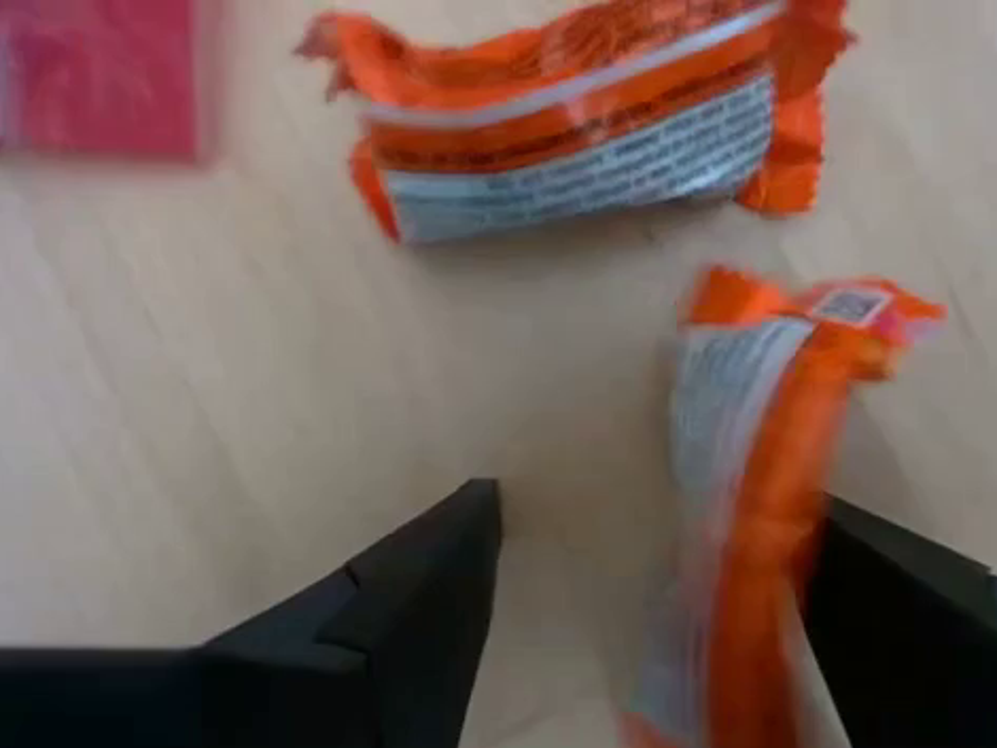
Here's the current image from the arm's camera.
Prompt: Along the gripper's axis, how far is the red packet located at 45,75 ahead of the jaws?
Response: Around 0.5 in to go.

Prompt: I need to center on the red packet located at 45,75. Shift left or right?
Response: Should be left.

